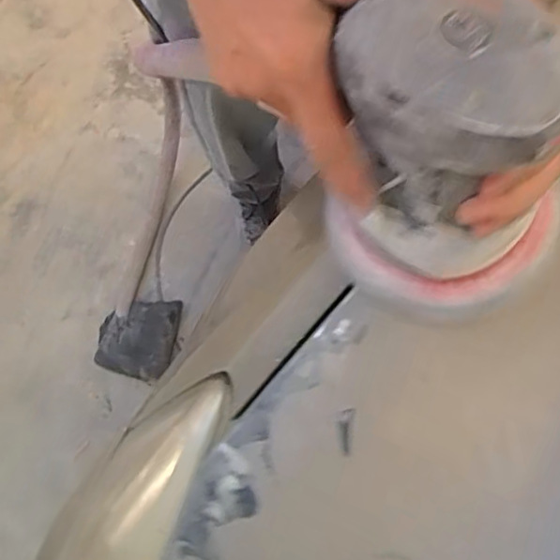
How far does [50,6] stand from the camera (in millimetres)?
1365

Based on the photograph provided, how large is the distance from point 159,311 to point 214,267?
0.152 metres

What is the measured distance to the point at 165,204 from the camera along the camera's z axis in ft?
4.219

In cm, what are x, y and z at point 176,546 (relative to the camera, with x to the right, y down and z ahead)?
(-6.1, 15.6, 36.6)

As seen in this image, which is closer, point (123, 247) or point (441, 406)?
point (441, 406)

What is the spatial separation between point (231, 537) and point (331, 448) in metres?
0.077

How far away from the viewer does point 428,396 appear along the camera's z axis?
0.357 metres

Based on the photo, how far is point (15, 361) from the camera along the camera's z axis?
4.177 ft

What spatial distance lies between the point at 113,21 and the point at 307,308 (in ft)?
3.834

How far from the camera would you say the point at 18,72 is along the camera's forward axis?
1.354 m

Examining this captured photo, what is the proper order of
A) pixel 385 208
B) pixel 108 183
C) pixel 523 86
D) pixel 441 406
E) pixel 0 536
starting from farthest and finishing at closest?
1. pixel 108 183
2. pixel 0 536
3. pixel 441 406
4. pixel 385 208
5. pixel 523 86

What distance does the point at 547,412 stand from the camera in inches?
13.48

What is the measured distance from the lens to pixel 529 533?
33.1 cm

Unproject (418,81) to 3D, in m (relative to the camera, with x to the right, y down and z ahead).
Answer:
(0.052, -0.075, 0.215)

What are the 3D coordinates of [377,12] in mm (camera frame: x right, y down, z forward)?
(39, -106, 225)

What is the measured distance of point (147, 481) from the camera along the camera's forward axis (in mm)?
501

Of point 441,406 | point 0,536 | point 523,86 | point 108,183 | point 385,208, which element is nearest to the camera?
point 523,86

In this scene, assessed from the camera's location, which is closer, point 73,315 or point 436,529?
point 436,529

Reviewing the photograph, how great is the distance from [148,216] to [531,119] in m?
1.137

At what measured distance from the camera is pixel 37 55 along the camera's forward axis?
135.9 cm

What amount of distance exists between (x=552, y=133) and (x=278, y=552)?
27.2 centimetres

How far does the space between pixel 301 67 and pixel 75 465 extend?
3.820ft

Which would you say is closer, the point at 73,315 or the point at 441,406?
the point at 441,406
